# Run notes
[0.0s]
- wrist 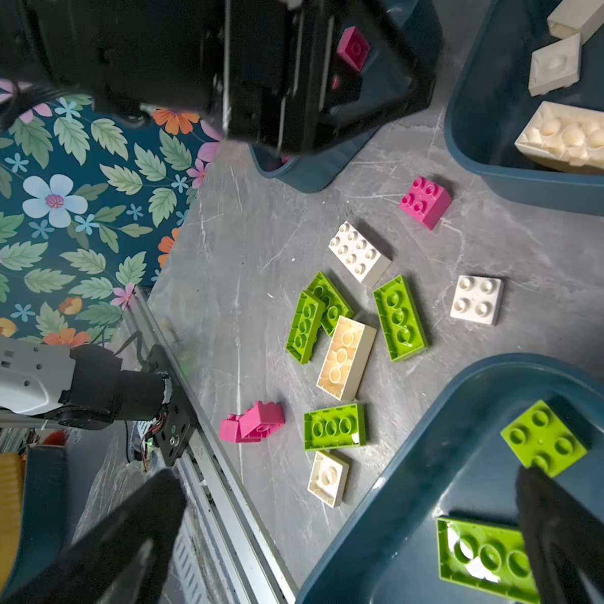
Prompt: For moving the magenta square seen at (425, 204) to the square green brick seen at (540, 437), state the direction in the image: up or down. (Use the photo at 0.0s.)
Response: down

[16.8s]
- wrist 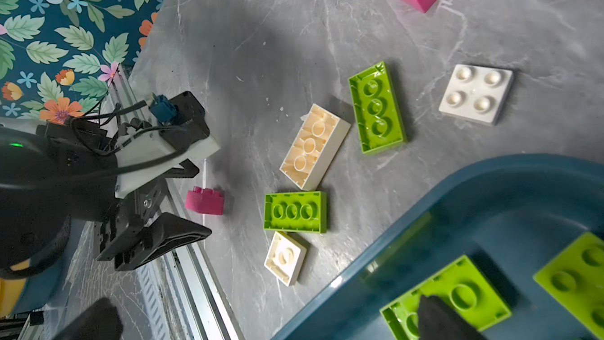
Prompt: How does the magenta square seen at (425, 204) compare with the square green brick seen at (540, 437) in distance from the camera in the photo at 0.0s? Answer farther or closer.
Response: farther

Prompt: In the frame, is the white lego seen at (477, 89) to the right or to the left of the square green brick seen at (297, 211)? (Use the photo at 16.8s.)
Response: right

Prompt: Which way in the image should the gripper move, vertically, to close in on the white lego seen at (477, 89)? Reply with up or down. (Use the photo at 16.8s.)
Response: up

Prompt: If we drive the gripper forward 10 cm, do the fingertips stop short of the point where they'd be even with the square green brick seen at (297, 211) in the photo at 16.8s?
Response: yes

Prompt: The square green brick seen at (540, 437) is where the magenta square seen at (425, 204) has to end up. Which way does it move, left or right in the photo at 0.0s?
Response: right

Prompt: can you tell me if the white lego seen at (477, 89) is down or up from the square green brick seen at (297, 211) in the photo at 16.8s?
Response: up

